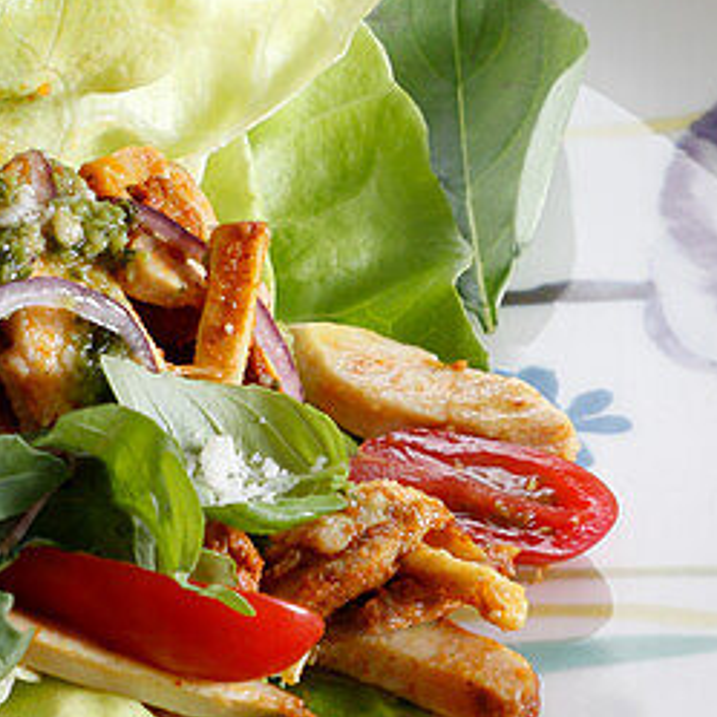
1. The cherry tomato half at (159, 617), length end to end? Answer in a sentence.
I'd say 0.038 m.
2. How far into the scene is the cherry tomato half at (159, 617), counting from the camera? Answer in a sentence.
It's 0.528 m away.
